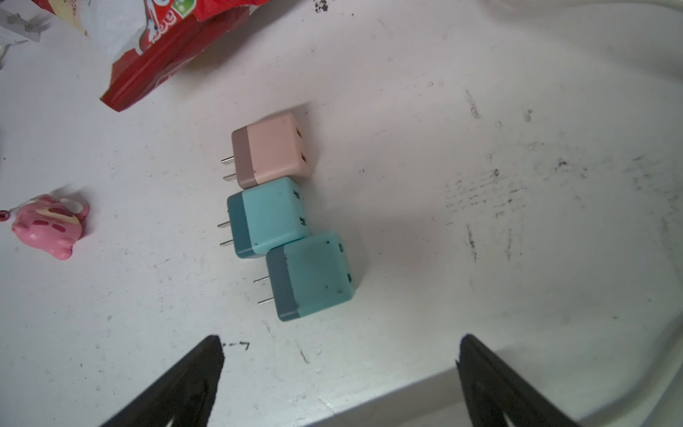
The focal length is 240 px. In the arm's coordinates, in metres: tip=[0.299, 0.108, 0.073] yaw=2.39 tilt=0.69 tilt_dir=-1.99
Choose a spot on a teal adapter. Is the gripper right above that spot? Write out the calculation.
Teal adapter: at (266, 211)
Where the gripper would land: (363, 311)
Gap right in the image: about -0.055 m
Gap up in the image: about 0.059 m
Image right, in the arm's axes = (cos(yaw), sin(yaw)) = (cos(2.39), sin(2.39)) = (-0.731, 0.683)
Image up, in the arm's axes = (-sin(yaw), cos(yaw)) = (-0.683, -0.731)
Move = gap right * image right + gap up * image up = -0.055 * (-0.731, 0.683) + 0.059 * (-0.683, -0.731) = (0.000, -0.081) m
Target = tip + move = (0.299, 0.108) + (0.000, -0.081) = (0.299, 0.027) m
Distance to move = sqrt(0.000^2 + (-0.081)^2) = 0.081 m
Lined up (within 0.02 m)? 0.081 >= 0.02, so no
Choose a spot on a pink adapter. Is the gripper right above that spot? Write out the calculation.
Pink adapter: at (269, 147)
Where the gripper would land: (363, 311)
Gap right in the image: about -0.055 m
Gap up in the image: about 0.099 m
Image right, in the arm's axes = (cos(yaw), sin(yaw)) = (cos(2.39), sin(2.39)) = (-0.731, 0.683)
Image up, in the arm's axes = (-sin(yaw), cos(yaw)) = (-0.683, -0.731)
Move = gap right * image right + gap up * image up = -0.055 * (-0.731, 0.683) + 0.099 * (-0.683, -0.731) = (-0.027, -0.110) m
Target = tip + move = (0.299, 0.108) + (-0.027, -0.110) = (0.272, -0.002) m
Distance to move = sqrt((-0.027)^2 + (-0.110)^2) = 0.113 m
Lined up (within 0.02 m)? 0.113 >= 0.02, so no
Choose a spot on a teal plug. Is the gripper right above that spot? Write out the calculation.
Teal plug: at (311, 282)
Where the gripper would land: (363, 311)
Gap right in the image: about -0.026 m
Gap up in the image: about 0.019 m
Image right, in the arm's axes = (cos(yaw), sin(yaw)) = (cos(2.39), sin(2.39)) = (-0.731, 0.683)
Image up, in the arm's axes = (-sin(yaw), cos(yaw)) = (-0.683, -0.731)
Move = gap right * image right + gap up * image up = -0.026 * (-0.731, 0.683) + 0.019 * (-0.683, -0.731) = (0.006, -0.032) m
Target = tip + move = (0.299, 0.108) + (0.006, -0.032) = (0.305, 0.076) m
Distance to move = sqrt(0.006^2 + (-0.032)^2) = 0.033 m
Lined up (within 0.02 m)? 0.033 >= 0.02, so no
